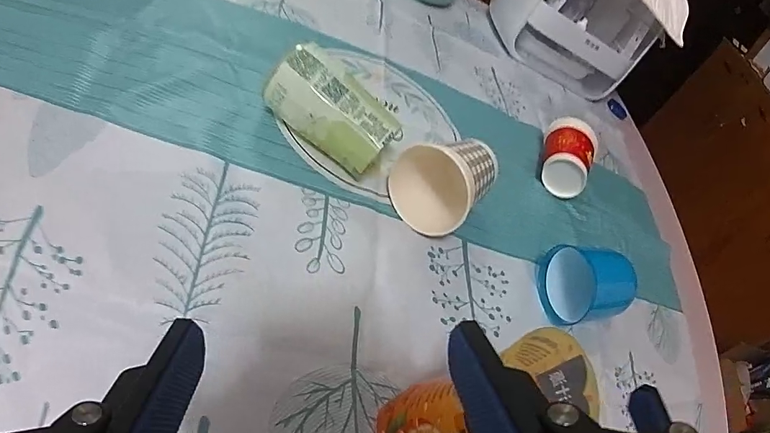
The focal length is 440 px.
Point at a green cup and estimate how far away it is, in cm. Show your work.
Pixel: (333, 112)
Endpoints: (279, 63), (381, 153)
Span in the image = √((381 - 279)² + (153 - 63)²) = 136 px
Physical span ≈ 13.5 cm
Distance = focal length × physical span / span in the image = 440 × 13.5 / 136 = 43.7 cm
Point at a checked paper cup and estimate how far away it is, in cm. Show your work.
Pixel: (441, 188)
Endpoints: (440, 144), (447, 236)
Span in the image = √((447 - 440)² + (236 - 144)²) = 92 px
Physical span ≈ 9.2 cm
Distance = focal length × physical span / span in the image = 440 × 9.2 / 92 = 44.0 cm
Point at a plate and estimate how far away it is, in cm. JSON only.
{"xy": [412, 109], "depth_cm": 58.9}
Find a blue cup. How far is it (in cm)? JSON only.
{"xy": [585, 285], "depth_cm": 42.6}
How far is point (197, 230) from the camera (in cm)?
37.0
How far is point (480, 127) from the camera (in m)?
0.632
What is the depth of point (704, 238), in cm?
199.0
